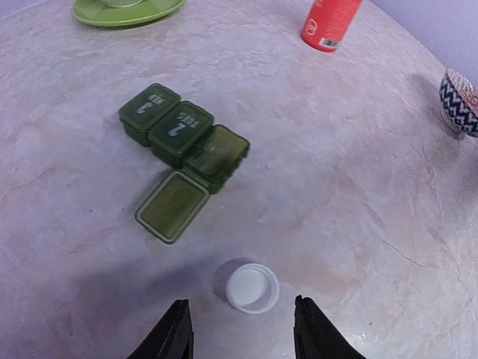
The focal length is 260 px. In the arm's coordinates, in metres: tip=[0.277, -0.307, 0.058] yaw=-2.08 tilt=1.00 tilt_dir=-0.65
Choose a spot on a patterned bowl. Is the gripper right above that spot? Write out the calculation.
Patterned bowl: pixel (461, 101)
Going straight down, the gripper lands at: (224, 313)
Error right in the picture ≈ 0.286 m
Error up in the picture ≈ 0.199 m
Picture right, in the arm's axes = (cos(yaw), sin(yaw)) = (cos(-2.08), sin(-2.08)) = (-0.487, -0.873)
Picture up, in the arm's axes = (-sin(yaw), cos(yaw)) = (0.873, -0.487)
Move = error right × picture right + error up × picture up = 0.286 × (-0.487, -0.873) + 0.199 × (0.873, -0.487) = (0.034, -0.347) m
New position = tip + move = (0.277, -0.307) + (0.034, -0.347) = (0.311, -0.654) m
Distance to move = √(0.034² + (-0.347)²) = 0.349 m
Lined up (within 0.02 m)? 0.349 ≥ 0.02, so no
